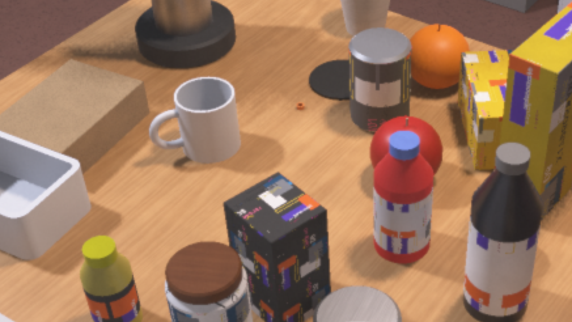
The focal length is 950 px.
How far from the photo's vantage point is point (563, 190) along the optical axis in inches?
41.35

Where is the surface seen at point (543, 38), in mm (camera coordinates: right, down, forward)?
(258, -123, 939)

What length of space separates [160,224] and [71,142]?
144 millimetres

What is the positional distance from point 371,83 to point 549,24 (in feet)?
0.78

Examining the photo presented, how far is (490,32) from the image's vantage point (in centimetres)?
244.8

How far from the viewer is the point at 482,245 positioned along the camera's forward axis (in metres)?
0.87

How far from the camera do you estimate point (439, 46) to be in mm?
1180

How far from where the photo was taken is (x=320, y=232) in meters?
0.89

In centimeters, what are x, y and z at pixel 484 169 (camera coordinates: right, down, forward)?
(23.3, 1.0, 110.4)

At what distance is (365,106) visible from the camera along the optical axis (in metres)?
1.15

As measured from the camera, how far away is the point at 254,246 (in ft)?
2.90

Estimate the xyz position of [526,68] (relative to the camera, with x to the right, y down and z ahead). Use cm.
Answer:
(23.5, -9.1, 91.6)

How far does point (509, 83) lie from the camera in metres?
0.94

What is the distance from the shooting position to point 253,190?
2.974ft
